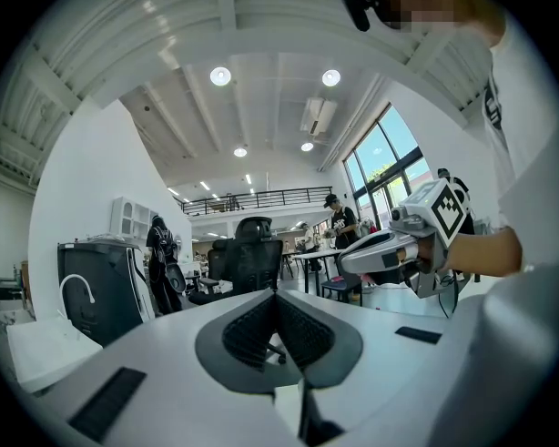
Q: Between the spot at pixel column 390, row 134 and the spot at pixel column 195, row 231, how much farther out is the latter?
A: About 9.4ft
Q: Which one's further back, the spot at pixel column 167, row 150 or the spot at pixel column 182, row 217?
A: The spot at pixel column 167, row 150
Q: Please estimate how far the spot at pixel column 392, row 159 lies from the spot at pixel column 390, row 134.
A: About 2.7ft
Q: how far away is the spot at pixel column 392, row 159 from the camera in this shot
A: About 10.9ft
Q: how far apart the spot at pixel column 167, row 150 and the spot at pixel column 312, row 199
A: About 24.1ft
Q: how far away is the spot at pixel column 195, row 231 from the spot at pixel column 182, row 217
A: About 9.4ft
